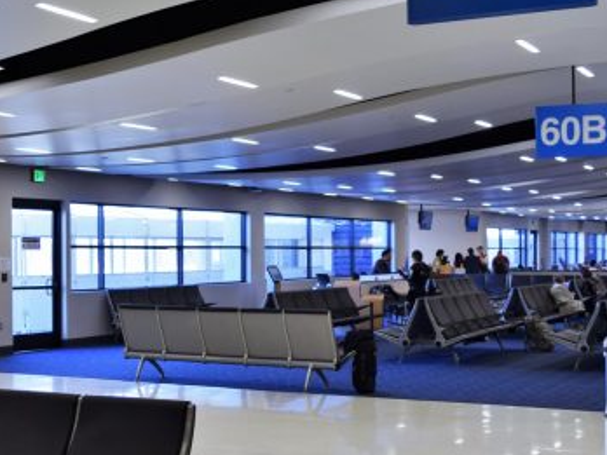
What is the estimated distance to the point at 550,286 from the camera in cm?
1982

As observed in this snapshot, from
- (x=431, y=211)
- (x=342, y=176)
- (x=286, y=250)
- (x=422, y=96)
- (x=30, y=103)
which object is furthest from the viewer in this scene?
(x=431, y=211)

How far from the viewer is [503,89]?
14.2 m

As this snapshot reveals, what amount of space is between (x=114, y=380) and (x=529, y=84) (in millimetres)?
7167

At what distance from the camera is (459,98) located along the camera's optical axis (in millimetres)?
14496

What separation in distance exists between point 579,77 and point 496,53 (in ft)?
11.5

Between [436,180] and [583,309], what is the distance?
7.67m

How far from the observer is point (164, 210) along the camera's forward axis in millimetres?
23212

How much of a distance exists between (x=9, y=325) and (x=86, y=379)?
18.2ft

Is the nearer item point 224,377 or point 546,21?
point 546,21

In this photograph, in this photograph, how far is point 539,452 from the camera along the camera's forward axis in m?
8.09

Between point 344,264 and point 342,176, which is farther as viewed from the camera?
point 344,264

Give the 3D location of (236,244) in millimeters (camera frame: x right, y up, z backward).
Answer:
(-1812, -474, -26319)

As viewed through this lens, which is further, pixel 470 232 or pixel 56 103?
pixel 470 232

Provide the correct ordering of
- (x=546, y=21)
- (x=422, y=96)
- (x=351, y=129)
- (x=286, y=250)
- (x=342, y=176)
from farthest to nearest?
(x=286, y=250)
(x=342, y=176)
(x=351, y=129)
(x=422, y=96)
(x=546, y=21)

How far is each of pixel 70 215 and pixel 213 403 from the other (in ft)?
33.4

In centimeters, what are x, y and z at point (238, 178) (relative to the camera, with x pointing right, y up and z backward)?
(-159, 118, -2380)

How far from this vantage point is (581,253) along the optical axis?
63427 millimetres

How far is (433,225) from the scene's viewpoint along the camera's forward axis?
38.9 m

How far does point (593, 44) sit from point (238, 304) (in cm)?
1610

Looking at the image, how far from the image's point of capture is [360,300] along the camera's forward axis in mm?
22295

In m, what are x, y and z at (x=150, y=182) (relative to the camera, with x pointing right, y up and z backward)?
(-3.50, 1.04, -22.43)

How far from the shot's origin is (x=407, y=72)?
1170 centimetres
